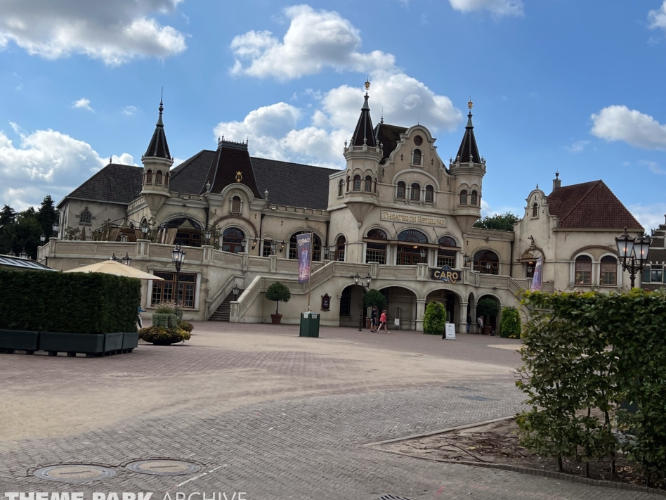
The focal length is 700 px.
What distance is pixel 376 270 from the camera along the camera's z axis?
47051 millimetres

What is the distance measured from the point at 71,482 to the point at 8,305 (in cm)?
1279

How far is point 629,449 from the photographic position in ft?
26.7

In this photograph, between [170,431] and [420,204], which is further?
[420,204]

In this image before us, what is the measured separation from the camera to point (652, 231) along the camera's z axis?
59.1 meters

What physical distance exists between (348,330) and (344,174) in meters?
14.9

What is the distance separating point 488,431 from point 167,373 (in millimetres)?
7502

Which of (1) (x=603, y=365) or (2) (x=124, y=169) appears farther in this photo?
(2) (x=124, y=169)

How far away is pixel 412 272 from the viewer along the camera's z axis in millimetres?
46952

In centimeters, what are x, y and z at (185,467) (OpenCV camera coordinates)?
(-161, 238, 770)

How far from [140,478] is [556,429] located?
4917 mm

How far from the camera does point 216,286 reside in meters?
43.1

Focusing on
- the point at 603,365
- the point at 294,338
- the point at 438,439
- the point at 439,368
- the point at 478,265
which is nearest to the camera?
the point at 603,365

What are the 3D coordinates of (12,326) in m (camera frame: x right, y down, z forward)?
(-8.25, 1.97, 18.12)

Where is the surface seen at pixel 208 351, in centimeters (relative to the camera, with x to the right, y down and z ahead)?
(-375, 306, 2113)

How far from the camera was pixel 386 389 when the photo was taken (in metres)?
15.2

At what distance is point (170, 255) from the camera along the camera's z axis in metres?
41.8

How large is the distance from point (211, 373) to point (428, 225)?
3934 cm

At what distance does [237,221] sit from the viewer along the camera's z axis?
52055mm

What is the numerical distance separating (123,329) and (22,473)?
42.3 ft

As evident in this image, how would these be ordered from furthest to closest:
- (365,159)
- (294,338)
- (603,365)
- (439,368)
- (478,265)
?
1. (478,265)
2. (365,159)
3. (294,338)
4. (439,368)
5. (603,365)

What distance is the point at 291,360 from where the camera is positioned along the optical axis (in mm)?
20067
